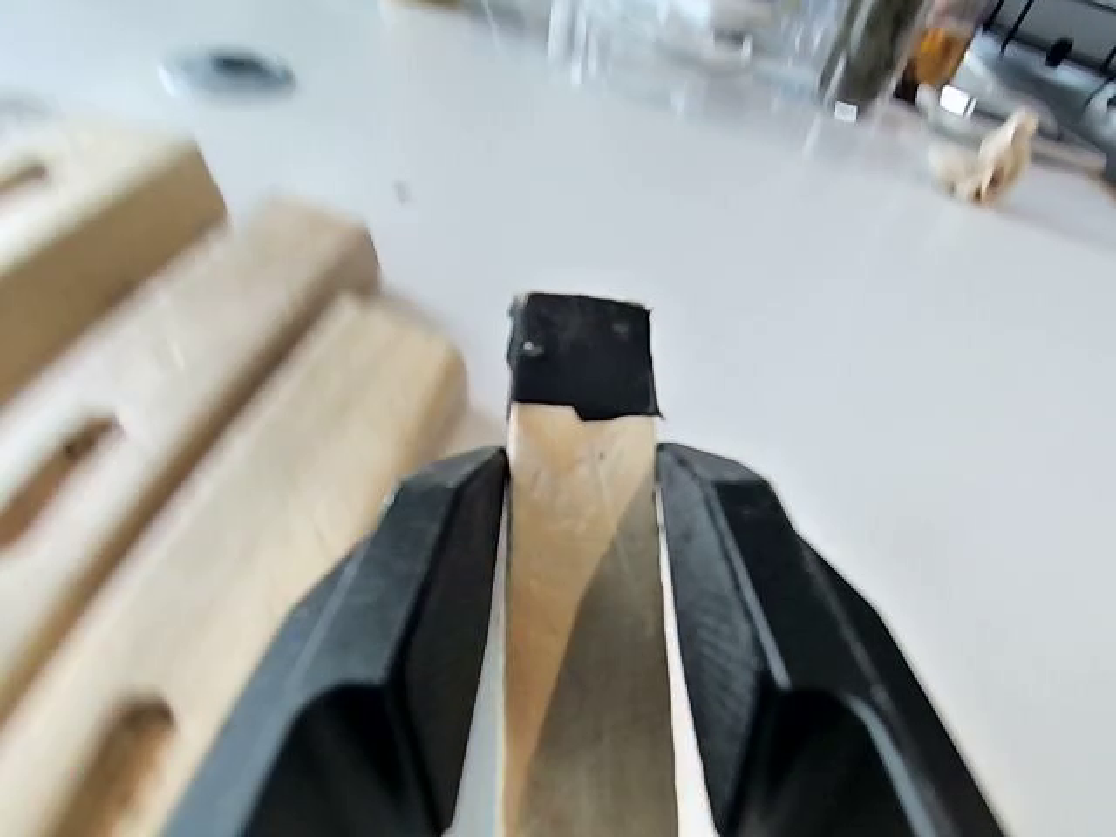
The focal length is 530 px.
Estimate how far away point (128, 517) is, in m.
0.098
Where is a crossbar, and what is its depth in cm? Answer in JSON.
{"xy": [579, 356], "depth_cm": 11.5}
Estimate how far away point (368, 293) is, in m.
0.173
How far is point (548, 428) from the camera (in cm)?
10.5
